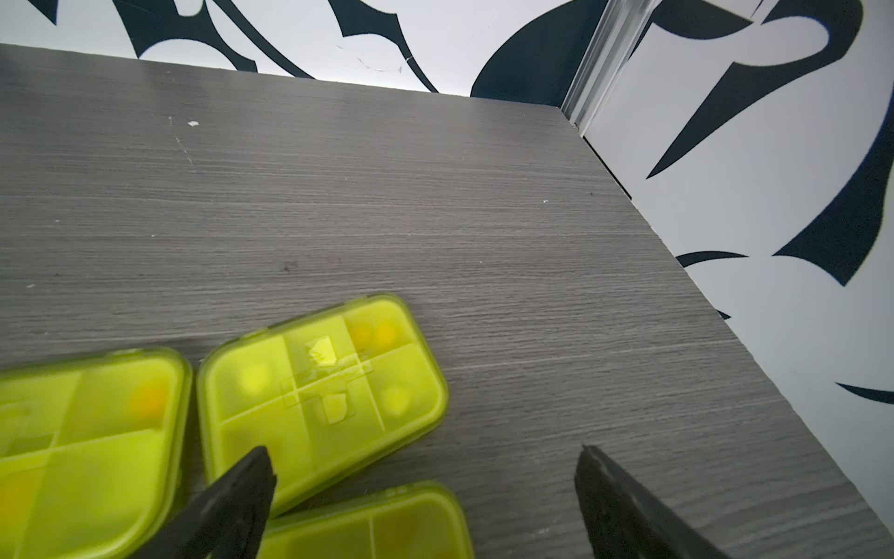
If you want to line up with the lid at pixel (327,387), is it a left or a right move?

Confirmed: left.

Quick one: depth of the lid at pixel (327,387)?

Maybe 132 mm.

